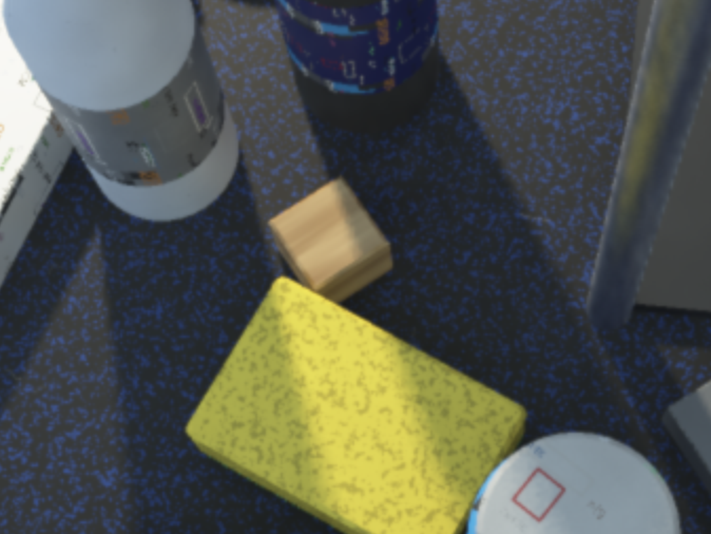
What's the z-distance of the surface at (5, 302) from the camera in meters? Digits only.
0.693

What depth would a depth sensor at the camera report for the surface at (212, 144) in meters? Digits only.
0.660

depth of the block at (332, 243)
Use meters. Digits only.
0.656

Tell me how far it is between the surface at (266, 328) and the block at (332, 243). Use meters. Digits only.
0.042

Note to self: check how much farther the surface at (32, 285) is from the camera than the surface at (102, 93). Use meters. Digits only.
0.118

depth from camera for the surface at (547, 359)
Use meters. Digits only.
0.671

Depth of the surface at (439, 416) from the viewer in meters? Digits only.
0.628

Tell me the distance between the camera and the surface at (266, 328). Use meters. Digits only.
0.642

